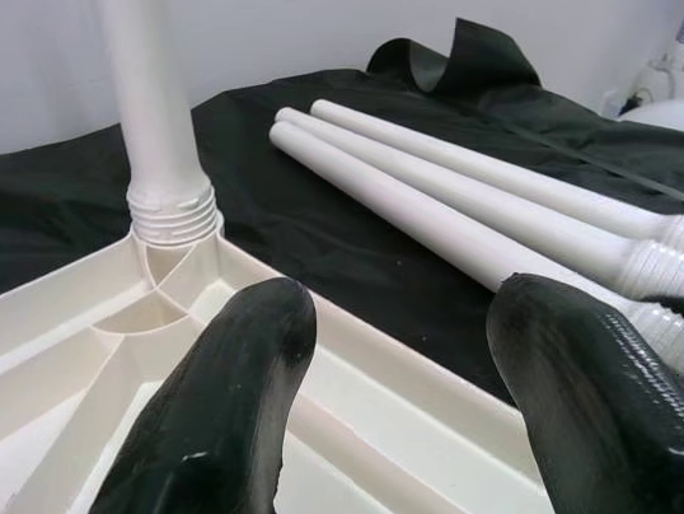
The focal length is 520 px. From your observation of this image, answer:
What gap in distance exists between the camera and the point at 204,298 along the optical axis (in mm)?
313

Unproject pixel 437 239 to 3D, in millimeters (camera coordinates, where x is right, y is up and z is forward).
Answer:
(69, 12, 370)

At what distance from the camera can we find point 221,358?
0.227 feet

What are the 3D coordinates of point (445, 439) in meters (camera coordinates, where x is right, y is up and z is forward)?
(0.050, -0.089, 0.248)

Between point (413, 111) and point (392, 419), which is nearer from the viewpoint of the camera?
point (392, 419)

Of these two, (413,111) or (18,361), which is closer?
(18,361)

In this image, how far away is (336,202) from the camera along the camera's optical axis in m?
0.458

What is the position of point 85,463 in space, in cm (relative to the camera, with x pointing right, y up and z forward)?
(-11.8, -9.5, 23.7)

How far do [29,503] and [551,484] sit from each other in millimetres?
214

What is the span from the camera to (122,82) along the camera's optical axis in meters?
0.260

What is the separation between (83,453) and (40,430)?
0.043 meters

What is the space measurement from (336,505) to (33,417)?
0.538 feet

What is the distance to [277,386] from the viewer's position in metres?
0.073

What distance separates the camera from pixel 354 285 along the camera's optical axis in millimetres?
370

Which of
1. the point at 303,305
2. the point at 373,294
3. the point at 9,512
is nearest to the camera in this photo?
the point at 303,305

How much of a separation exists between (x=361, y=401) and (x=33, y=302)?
18.4 cm

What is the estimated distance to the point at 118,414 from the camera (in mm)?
261

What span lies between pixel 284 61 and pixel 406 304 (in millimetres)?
390

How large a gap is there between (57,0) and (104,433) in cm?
37.0

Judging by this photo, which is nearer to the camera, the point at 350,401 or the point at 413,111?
the point at 350,401

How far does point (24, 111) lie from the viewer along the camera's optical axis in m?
0.448

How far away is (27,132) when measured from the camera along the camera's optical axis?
1.489 ft

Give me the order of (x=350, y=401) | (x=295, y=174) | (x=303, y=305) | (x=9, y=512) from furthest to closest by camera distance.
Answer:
1. (x=295, y=174)
2. (x=350, y=401)
3. (x=9, y=512)
4. (x=303, y=305)
